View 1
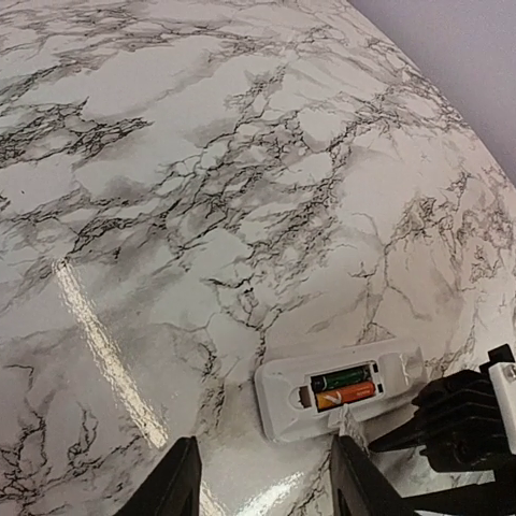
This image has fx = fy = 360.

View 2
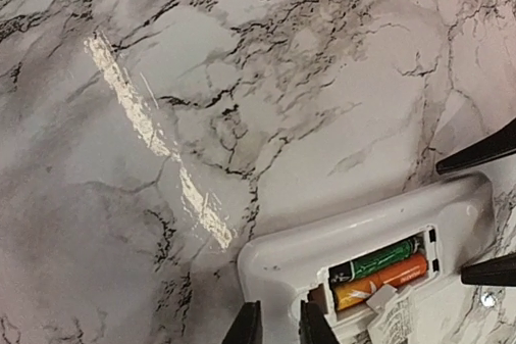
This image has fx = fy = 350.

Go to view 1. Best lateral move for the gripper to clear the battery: left.
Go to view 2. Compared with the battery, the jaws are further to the left in the image.
